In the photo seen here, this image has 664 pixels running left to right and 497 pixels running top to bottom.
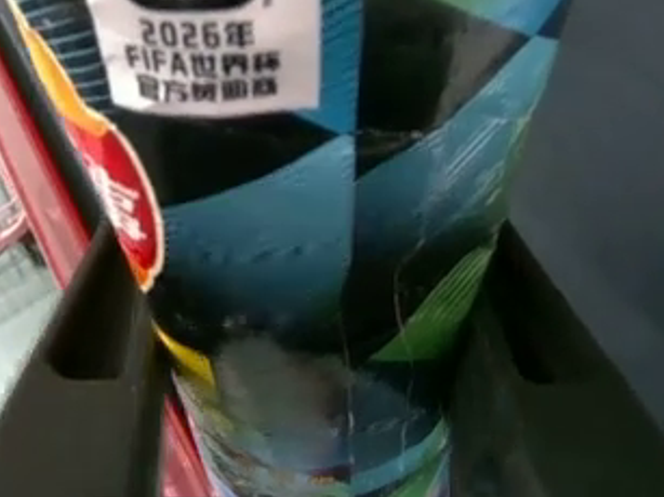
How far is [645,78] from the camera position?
0.31 meters

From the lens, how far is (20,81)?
1.078 feet

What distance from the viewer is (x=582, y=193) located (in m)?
0.27

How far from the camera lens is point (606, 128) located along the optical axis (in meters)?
0.29

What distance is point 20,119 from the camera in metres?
0.31

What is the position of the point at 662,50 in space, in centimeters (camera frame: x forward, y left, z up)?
(31.7, -13.9, 8.5)

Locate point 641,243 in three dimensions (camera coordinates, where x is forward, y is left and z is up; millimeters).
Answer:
(258, -104, 3)

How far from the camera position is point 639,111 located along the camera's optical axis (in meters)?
0.30

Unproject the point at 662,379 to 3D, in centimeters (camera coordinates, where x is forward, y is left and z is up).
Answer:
(22.9, -9.7, -3.8)

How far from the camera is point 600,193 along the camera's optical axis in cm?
27.2

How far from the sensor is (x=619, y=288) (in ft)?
0.81

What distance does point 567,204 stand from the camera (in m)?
0.27
